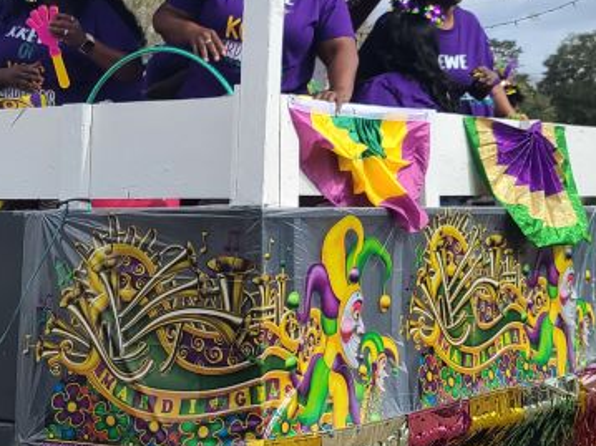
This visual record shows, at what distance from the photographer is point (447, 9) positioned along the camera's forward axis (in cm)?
619

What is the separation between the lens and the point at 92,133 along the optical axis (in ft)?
14.1

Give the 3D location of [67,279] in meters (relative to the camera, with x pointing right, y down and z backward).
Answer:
(-0.66, 0.16, -3.93)

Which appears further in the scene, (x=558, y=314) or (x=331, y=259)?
(x=558, y=314)

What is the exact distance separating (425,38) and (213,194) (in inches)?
86.0

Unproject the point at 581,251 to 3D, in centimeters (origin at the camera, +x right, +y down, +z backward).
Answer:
(109, 11, -550)

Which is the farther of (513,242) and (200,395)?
(513,242)

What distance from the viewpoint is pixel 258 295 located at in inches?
145

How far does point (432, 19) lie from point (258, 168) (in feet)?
7.96

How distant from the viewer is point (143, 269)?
12.5 ft

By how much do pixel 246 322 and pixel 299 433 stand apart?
1.21 feet

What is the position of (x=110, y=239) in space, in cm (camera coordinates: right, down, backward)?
(-53, 5, -387)

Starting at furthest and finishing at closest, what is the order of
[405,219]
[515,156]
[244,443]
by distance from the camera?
[515,156]
[405,219]
[244,443]

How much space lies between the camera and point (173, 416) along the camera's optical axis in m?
3.75

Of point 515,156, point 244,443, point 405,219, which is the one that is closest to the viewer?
point 244,443

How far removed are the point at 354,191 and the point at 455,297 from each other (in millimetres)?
664

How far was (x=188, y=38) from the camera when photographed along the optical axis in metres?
4.91

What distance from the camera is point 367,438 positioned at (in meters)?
4.11

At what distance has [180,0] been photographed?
5.10 m

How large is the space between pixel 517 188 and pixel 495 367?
2.24 ft

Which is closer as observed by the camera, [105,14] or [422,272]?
[422,272]

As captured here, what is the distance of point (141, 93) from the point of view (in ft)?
17.8

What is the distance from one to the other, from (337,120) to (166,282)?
797 mm
